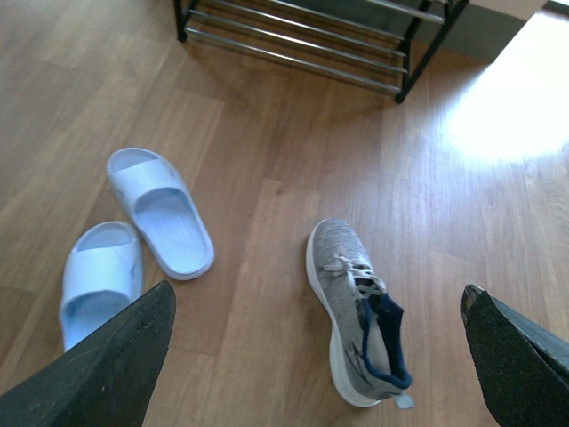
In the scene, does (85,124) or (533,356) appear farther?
(85,124)

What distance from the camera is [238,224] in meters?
0.587

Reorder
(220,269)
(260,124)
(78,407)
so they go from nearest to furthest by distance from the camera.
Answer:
(78,407) → (220,269) → (260,124)

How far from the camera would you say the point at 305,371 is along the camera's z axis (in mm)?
511

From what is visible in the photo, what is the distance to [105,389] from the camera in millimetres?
68

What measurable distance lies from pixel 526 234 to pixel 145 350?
0.786 metres

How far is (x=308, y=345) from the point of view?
0.526m

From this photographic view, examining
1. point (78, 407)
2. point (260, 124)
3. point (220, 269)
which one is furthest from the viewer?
point (260, 124)

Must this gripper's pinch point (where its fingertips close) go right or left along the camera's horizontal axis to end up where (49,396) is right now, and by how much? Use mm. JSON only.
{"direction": "left", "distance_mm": 49}

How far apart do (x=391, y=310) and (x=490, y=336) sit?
406 mm

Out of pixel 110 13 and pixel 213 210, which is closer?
pixel 213 210

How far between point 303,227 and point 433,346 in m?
0.281

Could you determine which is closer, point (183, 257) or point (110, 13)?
point (183, 257)

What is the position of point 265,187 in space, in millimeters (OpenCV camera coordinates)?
(-33, -55, 625)

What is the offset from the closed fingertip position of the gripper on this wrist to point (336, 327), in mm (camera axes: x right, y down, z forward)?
(67, 137, 412)

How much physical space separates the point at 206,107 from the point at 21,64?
0.364 m

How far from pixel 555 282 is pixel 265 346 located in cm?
55.1

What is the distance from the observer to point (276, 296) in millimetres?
548

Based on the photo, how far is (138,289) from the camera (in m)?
0.529

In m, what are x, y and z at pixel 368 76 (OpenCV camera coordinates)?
(0.189, -0.320, 0.794)

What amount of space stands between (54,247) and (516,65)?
3.521ft

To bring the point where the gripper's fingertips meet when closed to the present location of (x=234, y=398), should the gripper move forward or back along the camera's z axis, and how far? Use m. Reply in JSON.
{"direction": "forward", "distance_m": 0.383}

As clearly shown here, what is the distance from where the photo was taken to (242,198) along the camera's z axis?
0.609 meters

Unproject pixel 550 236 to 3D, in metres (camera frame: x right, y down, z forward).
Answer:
(0.525, 0.035, 0.692)

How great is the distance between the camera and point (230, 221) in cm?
58.7

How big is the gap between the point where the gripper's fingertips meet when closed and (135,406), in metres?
0.053

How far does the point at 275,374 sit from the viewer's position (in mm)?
504
